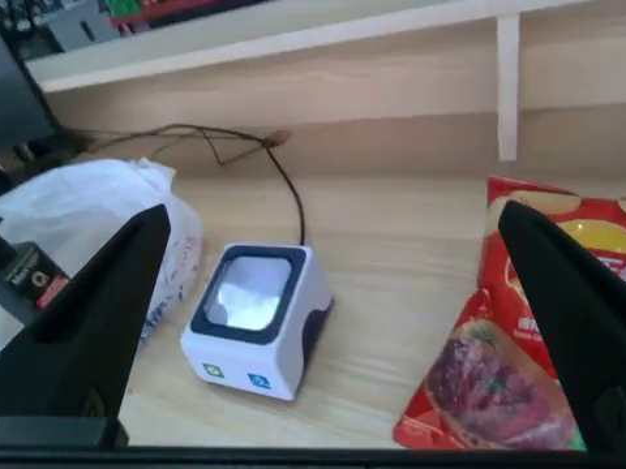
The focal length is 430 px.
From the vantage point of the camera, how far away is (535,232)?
0.10 m

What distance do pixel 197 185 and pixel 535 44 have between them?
0.47 m

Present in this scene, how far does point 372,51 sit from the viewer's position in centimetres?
54.6

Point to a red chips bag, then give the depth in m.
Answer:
[493,370], 0.264 m

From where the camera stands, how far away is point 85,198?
534 millimetres

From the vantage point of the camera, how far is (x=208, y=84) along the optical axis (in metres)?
0.68

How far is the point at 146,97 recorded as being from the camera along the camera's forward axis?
2.470ft

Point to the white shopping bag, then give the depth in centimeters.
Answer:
[86,209], 54.1 centimeters

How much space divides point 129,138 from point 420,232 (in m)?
0.68

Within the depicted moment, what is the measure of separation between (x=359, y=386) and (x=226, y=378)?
111 millimetres

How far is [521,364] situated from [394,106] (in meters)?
0.42

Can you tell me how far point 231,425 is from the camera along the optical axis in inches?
13.68

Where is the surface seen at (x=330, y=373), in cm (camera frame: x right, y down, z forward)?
(1.4, 11.5, 35.1)

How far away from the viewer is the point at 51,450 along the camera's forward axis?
0.183 ft

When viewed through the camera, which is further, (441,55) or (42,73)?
(42,73)

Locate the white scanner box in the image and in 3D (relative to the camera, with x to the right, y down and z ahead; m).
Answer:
(253, 323), at (-0.047, 0.071, 0.335)

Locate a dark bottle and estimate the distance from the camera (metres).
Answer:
(14, 272), 0.447 metres

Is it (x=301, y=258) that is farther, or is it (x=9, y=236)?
(x=9, y=236)

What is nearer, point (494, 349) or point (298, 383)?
point (494, 349)

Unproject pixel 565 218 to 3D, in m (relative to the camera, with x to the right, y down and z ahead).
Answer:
(0.169, -0.011, 0.289)

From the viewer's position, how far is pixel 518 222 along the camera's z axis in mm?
108
